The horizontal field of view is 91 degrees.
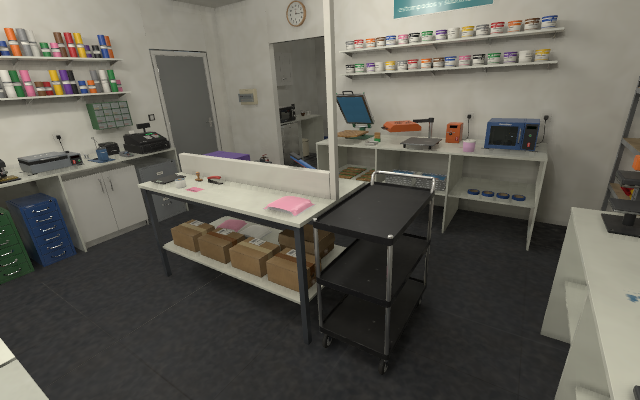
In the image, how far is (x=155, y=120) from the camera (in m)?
4.427

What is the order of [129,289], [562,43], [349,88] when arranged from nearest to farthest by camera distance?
[129,289] → [562,43] → [349,88]

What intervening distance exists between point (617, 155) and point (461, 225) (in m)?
1.460

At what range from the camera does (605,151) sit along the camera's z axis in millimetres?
2941

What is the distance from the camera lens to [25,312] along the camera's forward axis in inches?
95.38

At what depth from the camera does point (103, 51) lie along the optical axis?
3.632 metres

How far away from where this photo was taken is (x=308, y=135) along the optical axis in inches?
283.55

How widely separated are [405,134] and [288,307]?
2.614m

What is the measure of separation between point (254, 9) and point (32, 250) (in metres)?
4.015

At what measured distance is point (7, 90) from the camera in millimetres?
3021

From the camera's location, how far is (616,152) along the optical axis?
290.1 centimetres

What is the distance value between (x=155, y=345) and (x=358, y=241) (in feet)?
4.920

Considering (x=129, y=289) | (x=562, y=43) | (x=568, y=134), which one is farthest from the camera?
(x=568, y=134)

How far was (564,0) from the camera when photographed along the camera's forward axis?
108.82 inches

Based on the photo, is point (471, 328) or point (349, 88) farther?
point (349, 88)

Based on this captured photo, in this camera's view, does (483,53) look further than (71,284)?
Yes

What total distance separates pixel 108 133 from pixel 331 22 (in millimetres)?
3597

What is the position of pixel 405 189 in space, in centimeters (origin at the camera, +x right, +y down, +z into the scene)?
(57.2, -7.0, 210.1)

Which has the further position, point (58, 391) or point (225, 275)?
point (225, 275)

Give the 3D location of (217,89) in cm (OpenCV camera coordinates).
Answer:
(-169.9, -183.2, 520.6)

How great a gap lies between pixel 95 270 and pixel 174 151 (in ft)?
5.399

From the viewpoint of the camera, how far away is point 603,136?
9.562ft

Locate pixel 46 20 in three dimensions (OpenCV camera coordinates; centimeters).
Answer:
(-287.9, -188.9, 330.5)
